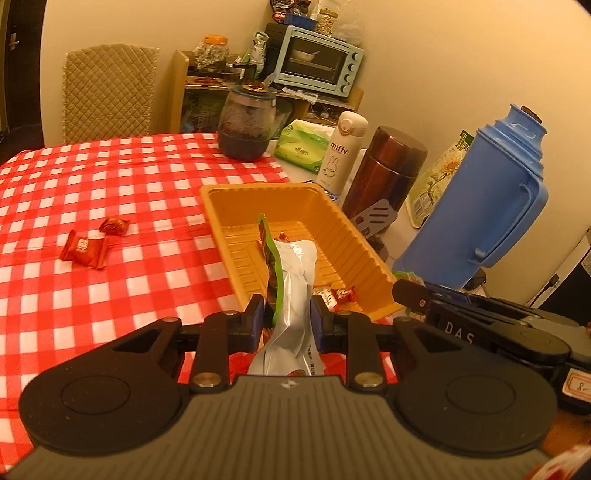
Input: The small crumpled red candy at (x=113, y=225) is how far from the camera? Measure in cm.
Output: 34.9 centimeters
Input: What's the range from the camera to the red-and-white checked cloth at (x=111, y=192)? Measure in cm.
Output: 42.1 centimeters
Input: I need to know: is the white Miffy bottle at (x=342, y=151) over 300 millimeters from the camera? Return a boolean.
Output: True
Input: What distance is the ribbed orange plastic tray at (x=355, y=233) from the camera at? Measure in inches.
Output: 16.2 inches
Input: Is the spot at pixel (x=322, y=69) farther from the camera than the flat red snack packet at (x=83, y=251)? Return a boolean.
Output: True
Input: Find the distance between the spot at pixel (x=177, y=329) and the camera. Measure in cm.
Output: 8.8 centimeters
